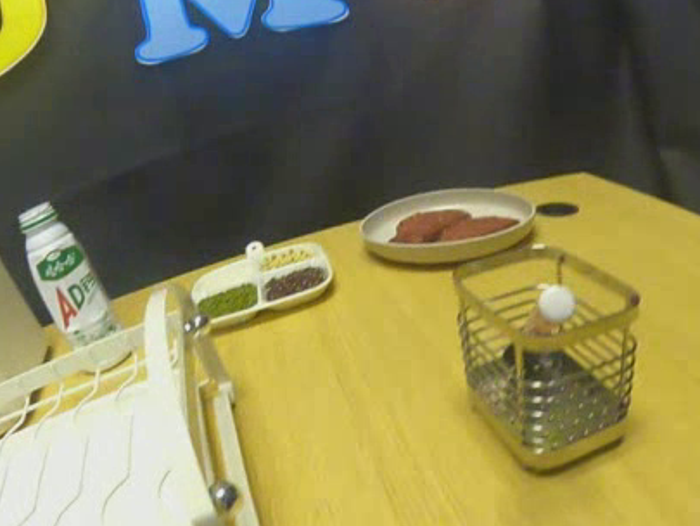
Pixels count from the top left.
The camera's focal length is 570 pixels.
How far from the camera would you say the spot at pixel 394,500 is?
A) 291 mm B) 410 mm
A
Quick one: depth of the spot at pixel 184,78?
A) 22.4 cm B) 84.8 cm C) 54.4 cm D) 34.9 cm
B
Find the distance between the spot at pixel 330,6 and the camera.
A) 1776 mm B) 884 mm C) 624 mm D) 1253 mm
B
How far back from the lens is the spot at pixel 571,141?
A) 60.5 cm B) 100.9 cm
B
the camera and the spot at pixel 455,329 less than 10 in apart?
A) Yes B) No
B
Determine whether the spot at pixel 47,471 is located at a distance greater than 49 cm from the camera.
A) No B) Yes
A
